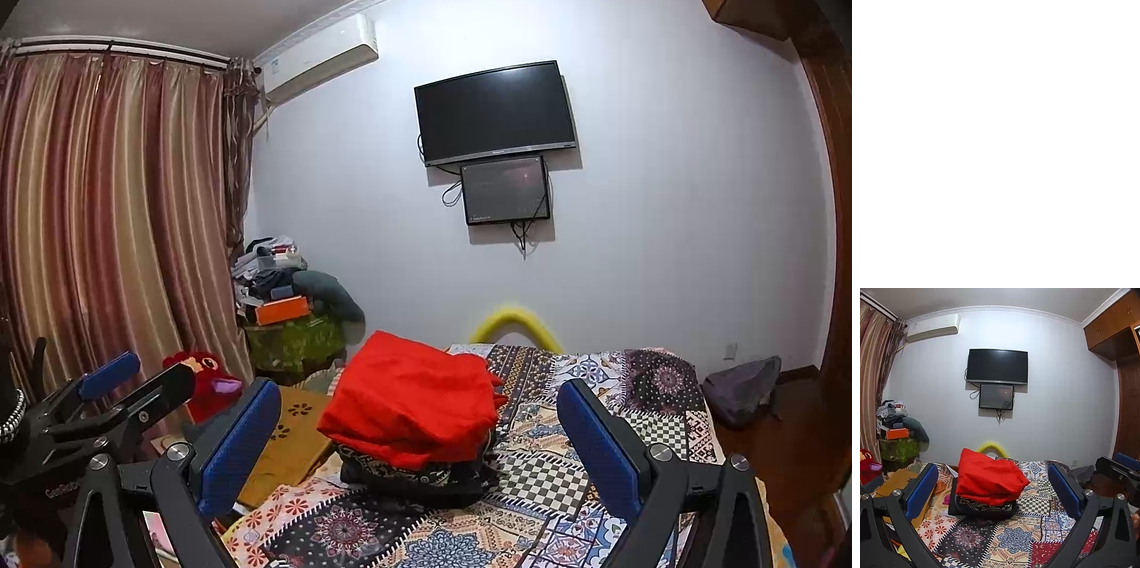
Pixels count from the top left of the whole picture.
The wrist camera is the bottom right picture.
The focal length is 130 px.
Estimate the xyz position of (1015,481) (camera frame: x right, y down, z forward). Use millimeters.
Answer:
(53, 184, 432)

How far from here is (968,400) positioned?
1532mm

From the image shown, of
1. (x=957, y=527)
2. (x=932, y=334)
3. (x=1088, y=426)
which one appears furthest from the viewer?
(x=1088, y=426)

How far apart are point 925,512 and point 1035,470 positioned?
0.714 metres

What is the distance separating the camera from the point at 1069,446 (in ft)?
5.522

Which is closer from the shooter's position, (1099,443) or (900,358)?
(900,358)

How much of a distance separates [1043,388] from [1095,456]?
142.2cm

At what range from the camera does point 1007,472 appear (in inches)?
18.90

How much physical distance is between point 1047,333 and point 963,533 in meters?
2.145

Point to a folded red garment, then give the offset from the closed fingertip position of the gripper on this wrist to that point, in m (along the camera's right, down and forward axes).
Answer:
[990, 477], offset (-0.023, 0.129, 0.279)

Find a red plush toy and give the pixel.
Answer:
(861,462)

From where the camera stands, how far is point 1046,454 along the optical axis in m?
1.683

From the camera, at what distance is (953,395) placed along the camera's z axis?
4.956 ft

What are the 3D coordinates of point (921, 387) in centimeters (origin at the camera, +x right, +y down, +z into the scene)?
(-102.9, -53.0, 146.2)

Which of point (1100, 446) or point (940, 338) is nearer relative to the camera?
point (940, 338)

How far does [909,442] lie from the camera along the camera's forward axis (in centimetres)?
128.8

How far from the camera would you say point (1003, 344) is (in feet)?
4.728

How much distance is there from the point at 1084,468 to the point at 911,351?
9.792ft

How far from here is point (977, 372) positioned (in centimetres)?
142.3
